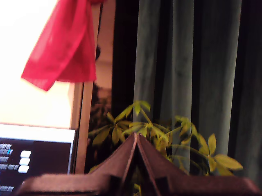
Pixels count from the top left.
- Length of the straight line joining the red cloth @ [65, 45] and the grey curtain @ [184, 61]?
- ~12.4 inches
- Which one's nearer, the red cloth @ [65, 45] or the grey curtain @ [184, 61]?
- The red cloth is nearer the lens.
- In the actual world, the point at [61, 187] is how far from the point at [47, 68]?
- I get 11.7 inches.
- Say whether the point at [61, 187] is located less than 4.2 inches from the camera that shot this. Return a boolean.
- true
